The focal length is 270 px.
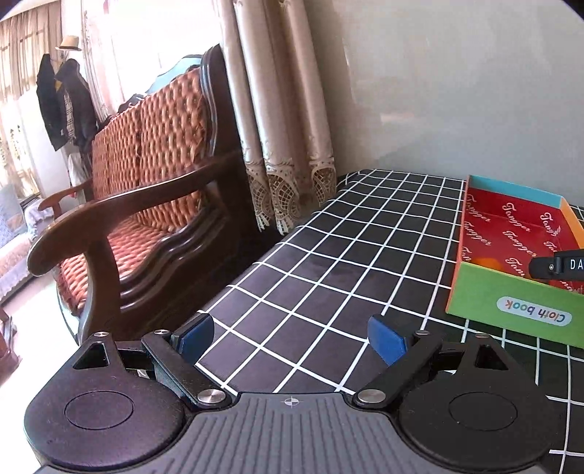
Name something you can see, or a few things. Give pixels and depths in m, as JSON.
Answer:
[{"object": "wooden sofa", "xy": [139, 204], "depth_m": 0.482}]

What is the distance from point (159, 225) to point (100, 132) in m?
0.984

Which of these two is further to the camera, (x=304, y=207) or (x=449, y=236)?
(x=304, y=207)

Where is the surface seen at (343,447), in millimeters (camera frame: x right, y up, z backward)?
(10, -39, -44)

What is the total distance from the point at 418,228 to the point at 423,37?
41.1 cm

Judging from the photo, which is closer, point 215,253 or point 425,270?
point 425,270

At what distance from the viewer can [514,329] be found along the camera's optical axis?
0.170 metres

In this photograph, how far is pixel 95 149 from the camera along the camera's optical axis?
139.2cm

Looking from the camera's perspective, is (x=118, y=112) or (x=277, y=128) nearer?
(x=277, y=128)

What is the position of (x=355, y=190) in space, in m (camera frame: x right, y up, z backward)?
(0.114, 0.110, -0.470)

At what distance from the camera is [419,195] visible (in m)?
0.420

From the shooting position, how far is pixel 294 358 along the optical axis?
0.208 meters

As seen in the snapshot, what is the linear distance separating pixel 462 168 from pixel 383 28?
1.135ft

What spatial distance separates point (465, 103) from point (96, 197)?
6.713ft

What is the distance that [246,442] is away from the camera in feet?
0.149

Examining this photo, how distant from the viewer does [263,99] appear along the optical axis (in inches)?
20.07

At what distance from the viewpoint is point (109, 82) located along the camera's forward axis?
3.895 feet

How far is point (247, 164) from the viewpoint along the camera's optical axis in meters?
0.605
